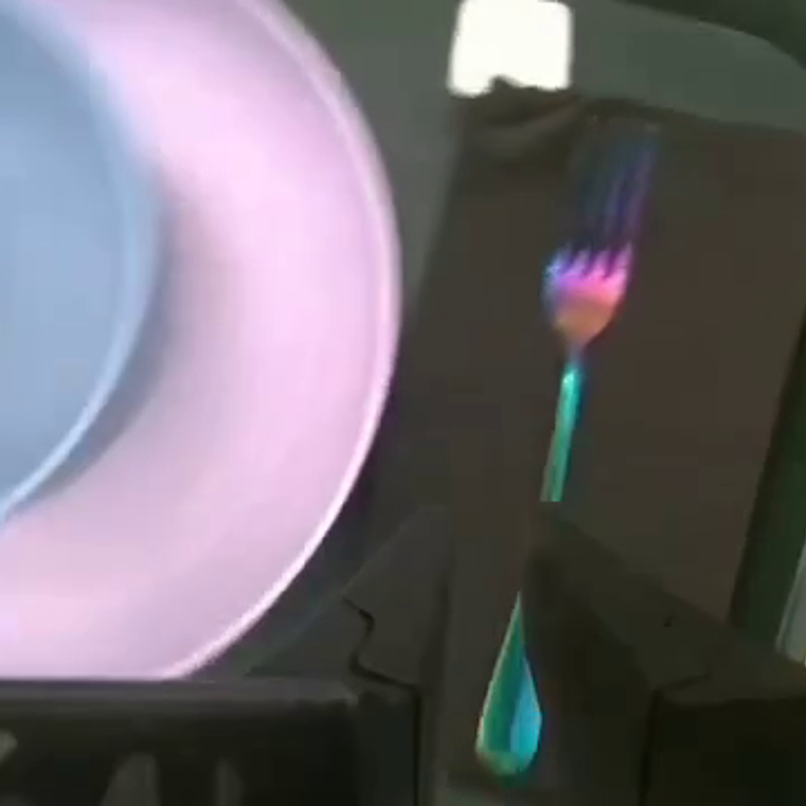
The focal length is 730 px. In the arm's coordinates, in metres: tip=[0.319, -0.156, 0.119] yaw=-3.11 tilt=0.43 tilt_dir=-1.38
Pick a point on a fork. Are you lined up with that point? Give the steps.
Fork: at (558, 448)
Going straight down, the gripper lands at: (478, 493)
Error right in the picture ≈ 0.025 m
Error up in the picture ≈ 0.014 m
Picture right, in the arm's axes = (cos(yaw), sin(yaw)) = (cos(-3.11), sin(-3.11)) = (-1.000, -0.032)
Picture up, in the arm's axes = (-sin(yaw), cos(yaw)) = (0.032, -1.000)
Move = error right · picture right + error up · picture up = 0.025 · (-1.000, -0.032) + 0.014 · (0.032, -1.000) = (-0.025, -0.015) m
Goal = tip + move = (0.319, -0.156) + (-0.025, -0.015) = (0.294, -0.171) m
Distance to move = √((-0.025)² + (-0.015)²) = 0.029 m
Lined up (within 0.02 m)? 0.029 ≥ 0.02, so no
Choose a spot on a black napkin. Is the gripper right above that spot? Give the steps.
Black napkin: at (679, 357)
Going straight down, the gripper lands at: (478, 493)
Error right in the picture ≈ 0.065 m
Error up in the picture ≈ 0.044 m
Picture right, in the arm's axes = (cos(yaw), sin(yaw)) = (cos(-3.11), sin(-3.11)) = (-1.000, -0.032)
Picture up, in the arm's axes = (-sin(yaw), cos(yaw)) = (0.032, -1.000)
Move = error right · picture right + error up · picture up = 0.065 · (-1.000, -0.032) + 0.044 · (0.032, -1.000) = (-0.064, -0.046) m
Goal = tip + move = (0.319, -0.156) + (-0.064, -0.046) = (0.255, -0.202) m
Distance to move = √((-0.064)² + (-0.046)²) = 0.079 m
Lined up (within 0.02 m)? 0.079 ≥ 0.02, so no
